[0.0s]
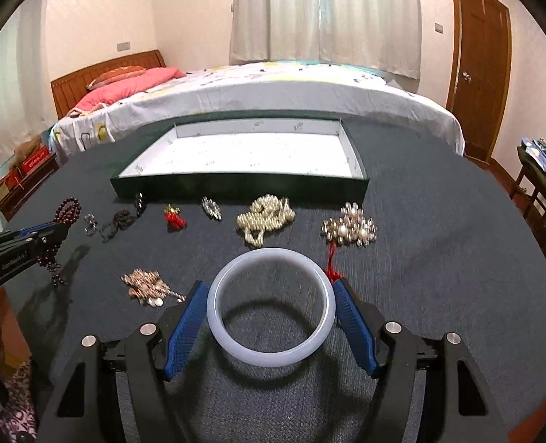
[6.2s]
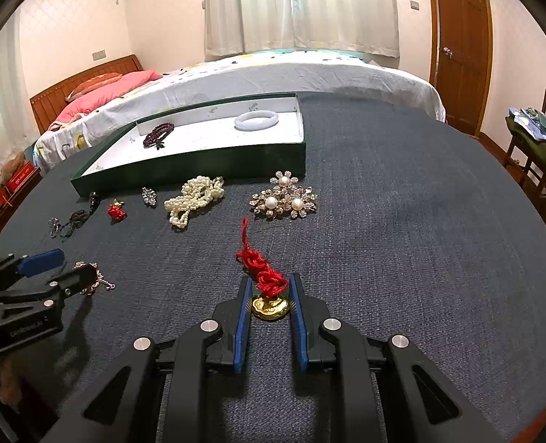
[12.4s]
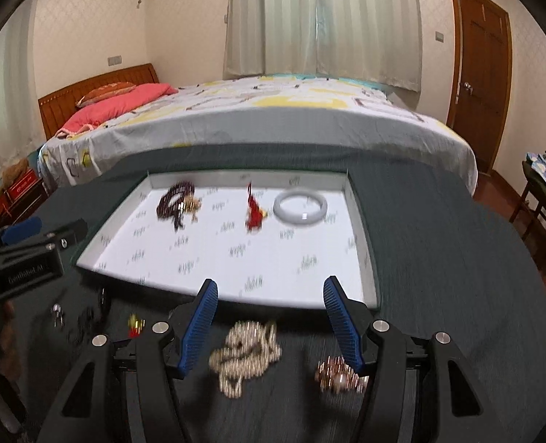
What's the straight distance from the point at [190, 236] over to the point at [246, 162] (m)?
~0.232m
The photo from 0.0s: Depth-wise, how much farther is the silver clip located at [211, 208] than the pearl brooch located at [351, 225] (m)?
~0.039m
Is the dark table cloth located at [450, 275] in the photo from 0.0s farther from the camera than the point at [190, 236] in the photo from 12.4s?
no
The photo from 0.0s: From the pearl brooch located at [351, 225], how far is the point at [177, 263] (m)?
~0.160m
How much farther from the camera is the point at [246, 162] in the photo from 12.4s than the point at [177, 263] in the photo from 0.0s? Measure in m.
0.255m
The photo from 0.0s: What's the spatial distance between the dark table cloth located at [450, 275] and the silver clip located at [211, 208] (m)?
~0.252m
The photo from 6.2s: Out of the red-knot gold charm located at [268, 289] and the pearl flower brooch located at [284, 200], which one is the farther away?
the pearl flower brooch
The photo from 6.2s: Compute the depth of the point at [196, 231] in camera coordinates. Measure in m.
~0.172m
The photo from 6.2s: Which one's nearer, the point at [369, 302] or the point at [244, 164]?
the point at [369, 302]
